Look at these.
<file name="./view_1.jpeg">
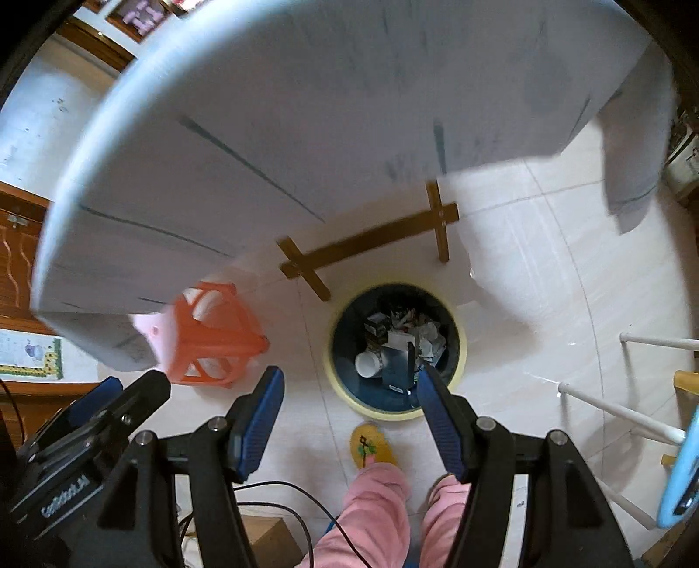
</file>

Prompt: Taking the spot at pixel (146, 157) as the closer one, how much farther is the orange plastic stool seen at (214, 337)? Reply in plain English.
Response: Something like 513 millimeters.

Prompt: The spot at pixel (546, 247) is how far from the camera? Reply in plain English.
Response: I'd say 563 millimeters.

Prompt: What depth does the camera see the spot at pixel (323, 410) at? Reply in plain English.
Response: Estimated at 697 millimeters.

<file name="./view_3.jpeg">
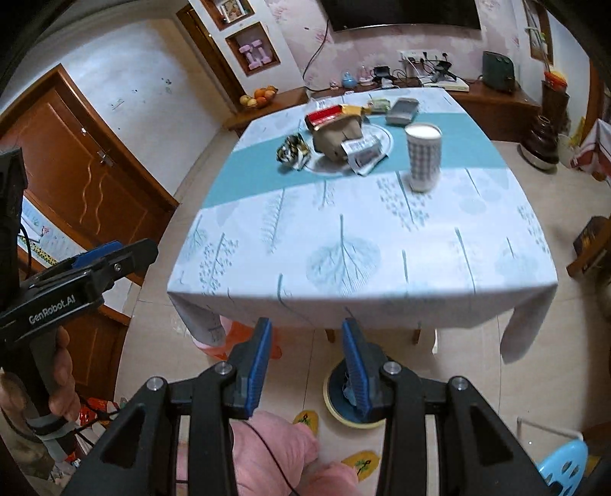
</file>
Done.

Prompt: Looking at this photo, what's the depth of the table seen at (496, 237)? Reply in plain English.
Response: About 234 millimeters.

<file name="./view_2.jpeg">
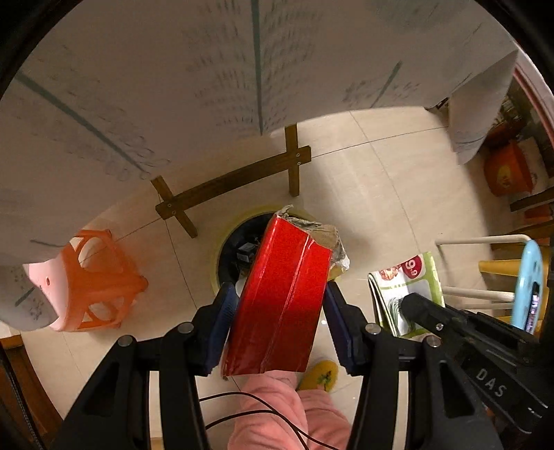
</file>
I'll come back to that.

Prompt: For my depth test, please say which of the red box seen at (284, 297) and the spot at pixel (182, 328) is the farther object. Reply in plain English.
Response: the red box seen at (284, 297)

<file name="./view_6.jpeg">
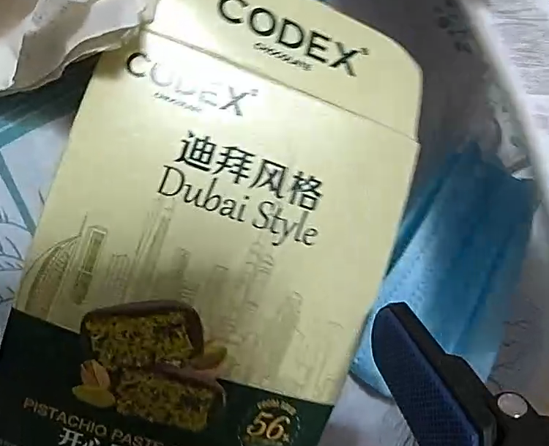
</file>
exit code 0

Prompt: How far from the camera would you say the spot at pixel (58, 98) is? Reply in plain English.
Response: Approximately 153 millimeters.

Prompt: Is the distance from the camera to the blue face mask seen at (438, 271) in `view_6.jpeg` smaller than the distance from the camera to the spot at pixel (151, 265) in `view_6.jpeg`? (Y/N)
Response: N

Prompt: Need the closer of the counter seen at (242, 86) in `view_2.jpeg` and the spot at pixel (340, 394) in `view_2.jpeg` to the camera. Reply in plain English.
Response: The counter seen at (242, 86) in `view_2.jpeg` is in front.

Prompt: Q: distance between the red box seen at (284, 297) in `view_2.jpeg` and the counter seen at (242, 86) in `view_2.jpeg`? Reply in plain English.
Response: Best guess: 104 millimeters.

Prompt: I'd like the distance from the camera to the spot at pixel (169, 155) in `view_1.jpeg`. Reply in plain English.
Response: 90 millimeters, roughly.

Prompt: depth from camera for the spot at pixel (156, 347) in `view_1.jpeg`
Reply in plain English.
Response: About 535 millimeters from the camera.

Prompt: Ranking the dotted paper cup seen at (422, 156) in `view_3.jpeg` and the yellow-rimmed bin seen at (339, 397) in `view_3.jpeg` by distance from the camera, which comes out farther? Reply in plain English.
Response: Looks like the yellow-rimmed bin.

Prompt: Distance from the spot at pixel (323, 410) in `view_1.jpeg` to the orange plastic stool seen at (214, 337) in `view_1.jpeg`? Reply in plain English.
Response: Around 354 millimeters, point to point.

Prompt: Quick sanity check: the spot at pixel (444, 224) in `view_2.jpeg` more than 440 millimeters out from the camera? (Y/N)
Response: Y

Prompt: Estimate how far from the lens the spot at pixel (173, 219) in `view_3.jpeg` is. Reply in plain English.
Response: That's 1936 millimeters.

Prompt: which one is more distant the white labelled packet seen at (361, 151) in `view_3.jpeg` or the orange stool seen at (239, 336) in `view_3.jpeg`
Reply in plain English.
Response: The orange stool, I'd say.

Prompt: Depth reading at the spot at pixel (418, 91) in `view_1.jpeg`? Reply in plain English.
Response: The depth is 92 millimeters.

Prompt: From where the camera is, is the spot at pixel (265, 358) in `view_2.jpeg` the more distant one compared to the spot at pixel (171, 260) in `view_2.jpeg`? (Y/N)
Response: N

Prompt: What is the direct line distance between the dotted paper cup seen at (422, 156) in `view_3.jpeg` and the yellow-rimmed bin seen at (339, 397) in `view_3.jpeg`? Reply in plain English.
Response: I get 709 millimeters.

